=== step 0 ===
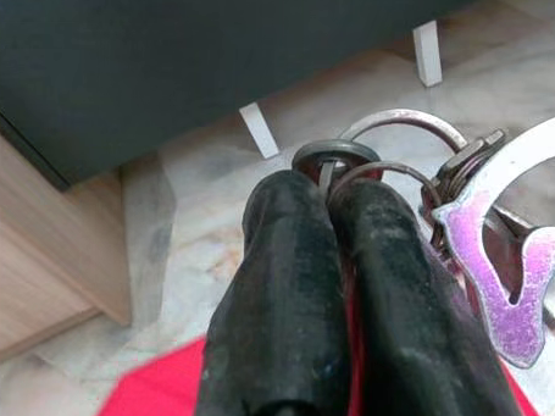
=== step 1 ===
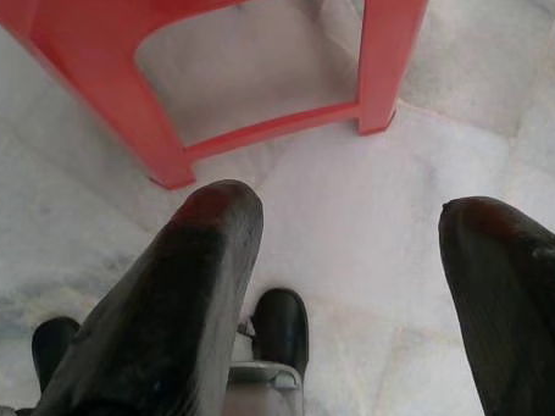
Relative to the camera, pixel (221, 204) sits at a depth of 84 millimetres.
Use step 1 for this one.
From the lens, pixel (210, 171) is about 669 millimetres away.
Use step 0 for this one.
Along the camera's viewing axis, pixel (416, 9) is 849 millimetres out.
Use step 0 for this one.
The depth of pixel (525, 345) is 86 millimetres.
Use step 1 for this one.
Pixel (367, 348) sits 646 millimetres from the camera.
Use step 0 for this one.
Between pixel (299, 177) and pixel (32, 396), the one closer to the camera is pixel (299, 177).
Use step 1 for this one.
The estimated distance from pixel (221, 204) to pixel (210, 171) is 592 millimetres.
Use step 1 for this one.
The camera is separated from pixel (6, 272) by 673 millimetres.
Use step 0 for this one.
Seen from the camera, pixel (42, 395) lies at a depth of 912 millimetres.
